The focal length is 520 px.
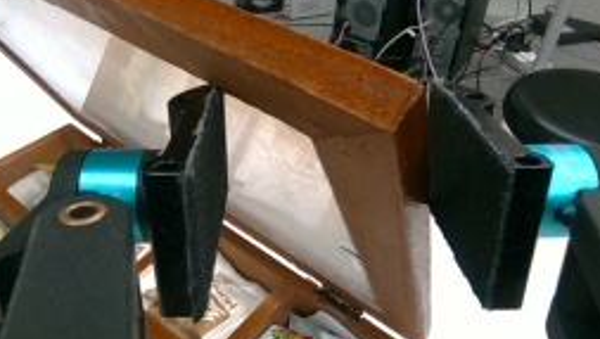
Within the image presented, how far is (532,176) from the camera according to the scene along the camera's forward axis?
0.077 meters

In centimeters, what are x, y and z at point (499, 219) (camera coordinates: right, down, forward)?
(3.1, 0.8, 8.2)

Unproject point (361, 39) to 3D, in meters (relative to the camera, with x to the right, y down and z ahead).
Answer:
(0.188, -0.400, 1.572)

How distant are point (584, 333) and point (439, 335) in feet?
0.768

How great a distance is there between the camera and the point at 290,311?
0.250m

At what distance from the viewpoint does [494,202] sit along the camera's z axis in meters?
0.083

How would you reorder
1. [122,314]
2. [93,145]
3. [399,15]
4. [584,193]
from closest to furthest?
1. [122,314]
2. [584,193]
3. [93,145]
4. [399,15]

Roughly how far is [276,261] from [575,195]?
0.632 ft

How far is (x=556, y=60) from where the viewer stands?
6.237 ft

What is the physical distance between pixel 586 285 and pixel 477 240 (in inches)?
0.73

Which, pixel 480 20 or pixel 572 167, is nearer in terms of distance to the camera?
pixel 572 167

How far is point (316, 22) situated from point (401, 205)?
2016 mm

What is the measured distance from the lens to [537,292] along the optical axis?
1.059 feet

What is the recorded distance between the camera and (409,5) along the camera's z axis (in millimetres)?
1573

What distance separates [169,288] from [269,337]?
0.158 m

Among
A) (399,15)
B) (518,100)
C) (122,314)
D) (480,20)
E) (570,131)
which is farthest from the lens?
(480,20)

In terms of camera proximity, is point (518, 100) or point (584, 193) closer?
point (584, 193)

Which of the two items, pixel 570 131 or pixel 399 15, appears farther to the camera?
pixel 399 15

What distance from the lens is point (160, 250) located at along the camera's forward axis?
0.082 meters

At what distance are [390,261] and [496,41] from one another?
196.0 centimetres

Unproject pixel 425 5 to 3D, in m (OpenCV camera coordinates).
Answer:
(0.389, -0.509, 1.595)

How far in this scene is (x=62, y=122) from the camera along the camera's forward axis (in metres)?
0.419

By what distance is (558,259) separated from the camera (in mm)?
342
